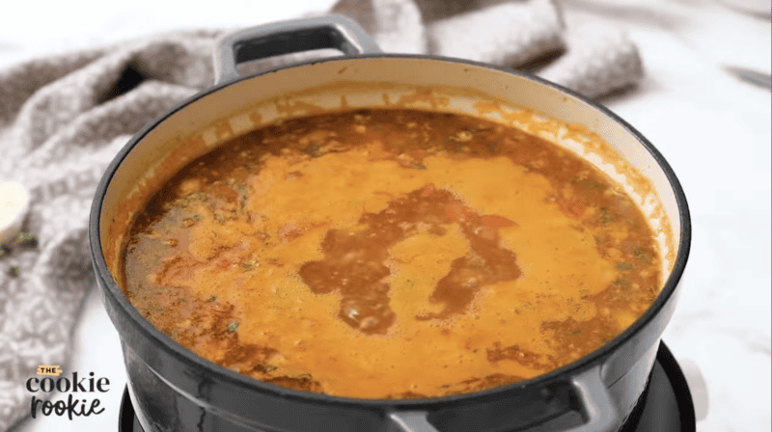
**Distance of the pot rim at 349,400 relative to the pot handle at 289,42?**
My estimate is 26.1 centimeters.

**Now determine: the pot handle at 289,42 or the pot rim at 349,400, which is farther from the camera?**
I think the pot handle.

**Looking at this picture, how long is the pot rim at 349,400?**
23.3 centimeters, roughly.

